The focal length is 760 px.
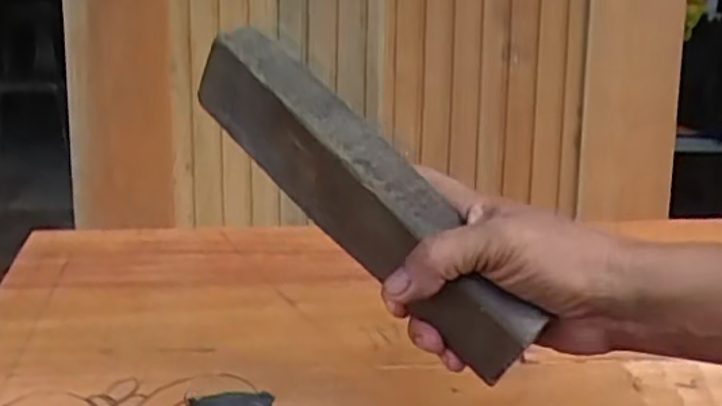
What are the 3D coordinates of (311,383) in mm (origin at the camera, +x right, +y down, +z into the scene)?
(-33, 121, 510)

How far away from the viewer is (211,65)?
466 mm

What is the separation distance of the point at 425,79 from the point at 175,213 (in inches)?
16.36

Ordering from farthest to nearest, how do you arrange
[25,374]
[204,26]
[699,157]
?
[699,157] > [204,26] > [25,374]

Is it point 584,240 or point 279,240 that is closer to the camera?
point 584,240

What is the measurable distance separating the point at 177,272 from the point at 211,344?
0.095 metres

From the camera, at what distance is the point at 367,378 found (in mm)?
514

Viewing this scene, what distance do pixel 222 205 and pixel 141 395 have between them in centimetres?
63.0

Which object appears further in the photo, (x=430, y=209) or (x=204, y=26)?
(x=204, y=26)

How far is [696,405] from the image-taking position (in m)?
0.496

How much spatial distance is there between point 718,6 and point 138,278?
2.008 metres

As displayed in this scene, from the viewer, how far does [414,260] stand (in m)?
0.394

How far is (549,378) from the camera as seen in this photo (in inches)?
20.35

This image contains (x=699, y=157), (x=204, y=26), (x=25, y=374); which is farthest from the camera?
(x=699, y=157)

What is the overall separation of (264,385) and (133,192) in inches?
26.67

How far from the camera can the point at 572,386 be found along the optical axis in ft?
1.687

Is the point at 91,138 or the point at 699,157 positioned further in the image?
the point at 699,157

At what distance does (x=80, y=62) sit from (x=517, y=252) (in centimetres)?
83.7

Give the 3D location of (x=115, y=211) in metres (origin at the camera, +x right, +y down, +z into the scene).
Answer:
(-0.362, 0.013, 1.123)

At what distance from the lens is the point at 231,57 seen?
45.3 cm

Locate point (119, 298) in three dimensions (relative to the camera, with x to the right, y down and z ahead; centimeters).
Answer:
(-18.3, 7.2, 57.8)

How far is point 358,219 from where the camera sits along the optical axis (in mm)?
430

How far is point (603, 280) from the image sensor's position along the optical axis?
1.252ft
